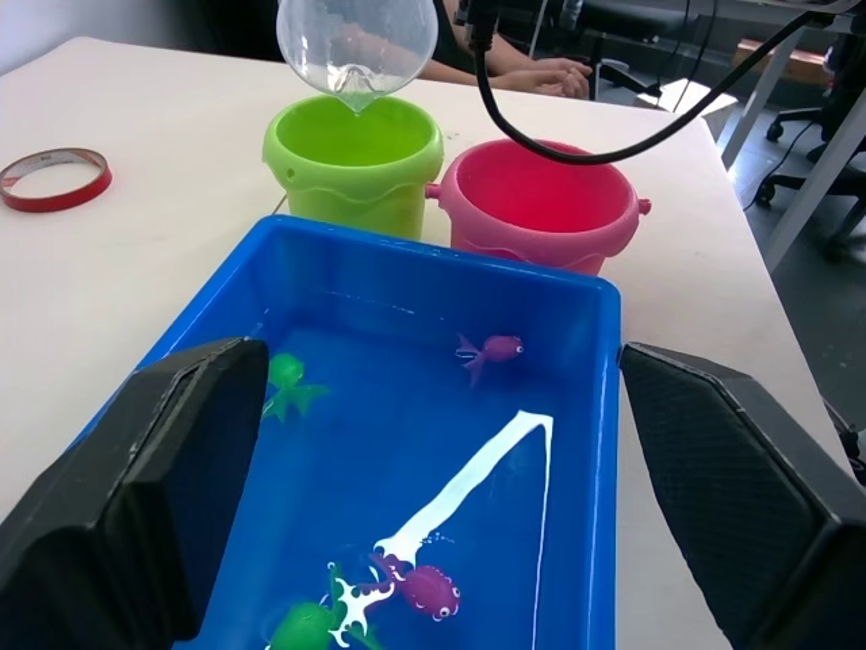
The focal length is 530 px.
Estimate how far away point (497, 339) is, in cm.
31.5
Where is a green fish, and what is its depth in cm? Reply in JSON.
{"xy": [287, 369], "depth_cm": 30.1}
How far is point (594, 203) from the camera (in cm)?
36.1
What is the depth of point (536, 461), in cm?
27.7
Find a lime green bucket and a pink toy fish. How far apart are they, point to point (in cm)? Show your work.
Lime green bucket: at (353, 169), depth ≈ 31.7 cm
Pink toy fish: at (501, 348), depth ≈ 31.7 cm
Difference across the image ≈ 13.8 cm
Depth difference = 31.7 − 31.7 = 0.0 cm
Total distance = √(difference across the image² + depth difference²) = √(13.8² + 0.0²) = 13.8 cm
